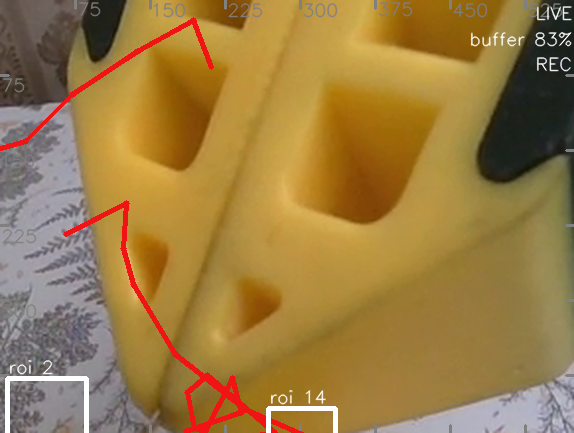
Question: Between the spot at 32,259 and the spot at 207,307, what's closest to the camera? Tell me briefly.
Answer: The spot at 207,307 sits closer.

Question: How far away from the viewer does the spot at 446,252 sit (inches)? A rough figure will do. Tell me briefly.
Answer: Depth: 2 inches.

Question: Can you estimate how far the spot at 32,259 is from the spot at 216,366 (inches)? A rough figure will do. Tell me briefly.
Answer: 18 inches

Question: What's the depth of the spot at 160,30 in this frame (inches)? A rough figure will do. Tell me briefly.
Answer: Its depth is about 3 inches.

